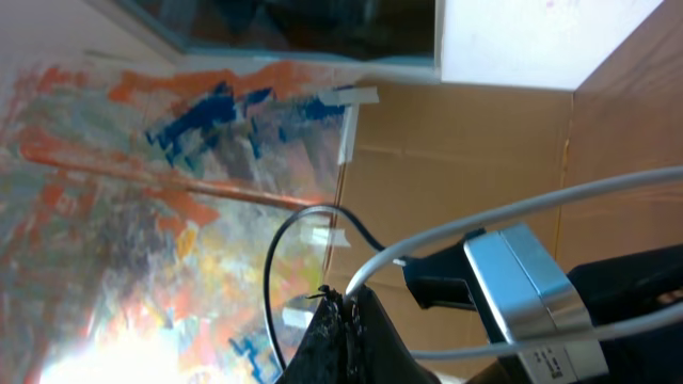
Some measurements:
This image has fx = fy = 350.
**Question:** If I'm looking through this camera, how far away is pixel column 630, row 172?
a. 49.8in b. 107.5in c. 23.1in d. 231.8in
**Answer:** c

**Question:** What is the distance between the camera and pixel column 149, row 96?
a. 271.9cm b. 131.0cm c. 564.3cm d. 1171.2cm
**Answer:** b

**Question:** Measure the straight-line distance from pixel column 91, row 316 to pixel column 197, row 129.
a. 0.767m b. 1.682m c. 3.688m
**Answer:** a

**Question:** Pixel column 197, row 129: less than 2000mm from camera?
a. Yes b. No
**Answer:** a

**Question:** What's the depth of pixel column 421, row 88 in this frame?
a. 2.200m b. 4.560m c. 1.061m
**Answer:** c

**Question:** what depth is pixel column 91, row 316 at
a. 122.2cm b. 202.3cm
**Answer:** a

